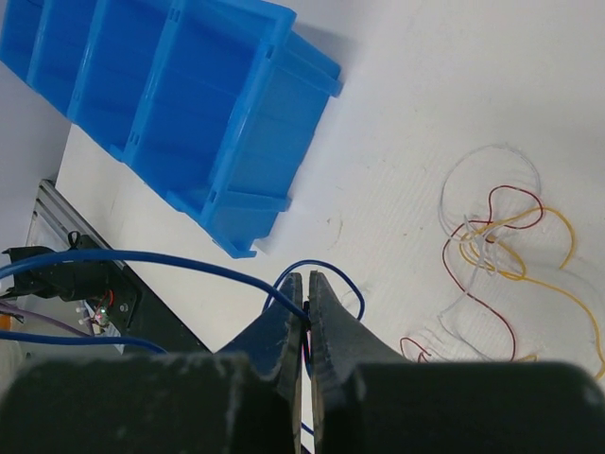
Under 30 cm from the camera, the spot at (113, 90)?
no
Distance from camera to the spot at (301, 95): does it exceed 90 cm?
no
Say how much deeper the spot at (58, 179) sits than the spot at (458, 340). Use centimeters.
approx. 44.8 cm
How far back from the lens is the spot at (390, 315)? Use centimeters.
approx. 38.9 cm
